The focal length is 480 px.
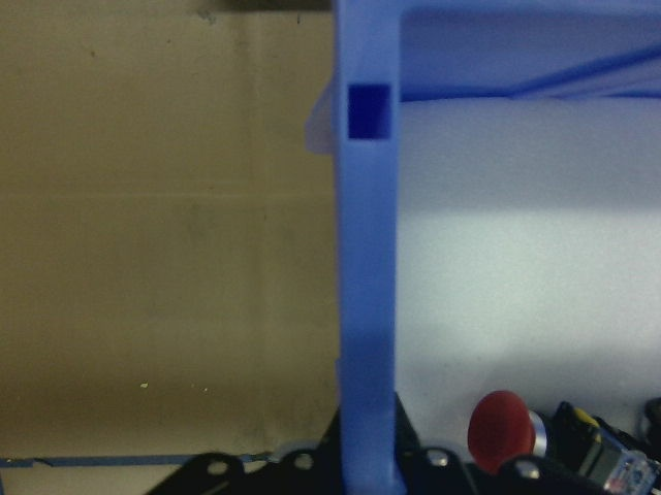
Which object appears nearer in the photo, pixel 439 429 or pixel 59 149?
pixel 439 429

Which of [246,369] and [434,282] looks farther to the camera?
[246,369]

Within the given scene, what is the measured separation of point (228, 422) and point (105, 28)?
318 millimetres

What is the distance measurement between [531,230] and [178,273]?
0.267 metres

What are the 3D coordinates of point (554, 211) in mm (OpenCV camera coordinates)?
(94, -15, 204)

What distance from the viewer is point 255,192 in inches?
14.11

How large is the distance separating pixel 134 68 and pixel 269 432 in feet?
1.011

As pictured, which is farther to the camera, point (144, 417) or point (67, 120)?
point (144, 417)

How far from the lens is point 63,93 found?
13.09 inches

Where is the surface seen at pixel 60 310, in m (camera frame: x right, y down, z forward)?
(-0.215, 0.051, 0.374)

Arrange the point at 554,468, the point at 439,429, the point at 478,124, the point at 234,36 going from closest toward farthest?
the point at 554,468
the point at 478,124
the point at 439,429
the point at 234,36

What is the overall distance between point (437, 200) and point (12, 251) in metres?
0.329

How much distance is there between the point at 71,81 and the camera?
331mm

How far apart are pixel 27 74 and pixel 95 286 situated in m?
0.158

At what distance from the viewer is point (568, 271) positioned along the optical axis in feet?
0.688

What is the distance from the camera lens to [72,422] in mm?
401

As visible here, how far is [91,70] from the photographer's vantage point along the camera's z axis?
32.9 cm

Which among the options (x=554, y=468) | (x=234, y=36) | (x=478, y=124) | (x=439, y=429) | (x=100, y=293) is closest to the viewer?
(x=554, y=468)

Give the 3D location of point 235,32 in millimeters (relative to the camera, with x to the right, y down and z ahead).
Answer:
(-68, -148, 328)

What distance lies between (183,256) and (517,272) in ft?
0.831

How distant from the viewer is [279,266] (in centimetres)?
37.5

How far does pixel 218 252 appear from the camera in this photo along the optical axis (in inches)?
14.53

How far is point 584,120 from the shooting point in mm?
198
